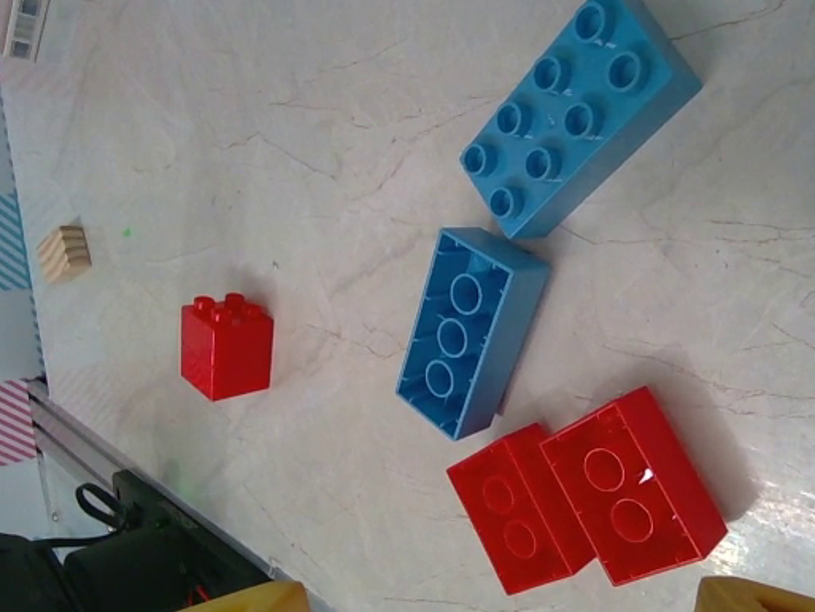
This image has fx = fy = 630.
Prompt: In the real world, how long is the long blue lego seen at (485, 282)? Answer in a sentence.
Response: I'd say 0.066 meters.

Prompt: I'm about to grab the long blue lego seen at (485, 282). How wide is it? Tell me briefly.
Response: 0.037 meters wide.

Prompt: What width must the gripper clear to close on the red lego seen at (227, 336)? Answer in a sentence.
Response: It measures about 0.042 meters.

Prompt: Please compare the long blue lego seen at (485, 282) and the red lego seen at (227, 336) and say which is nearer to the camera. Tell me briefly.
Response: Closer: the long blue lego

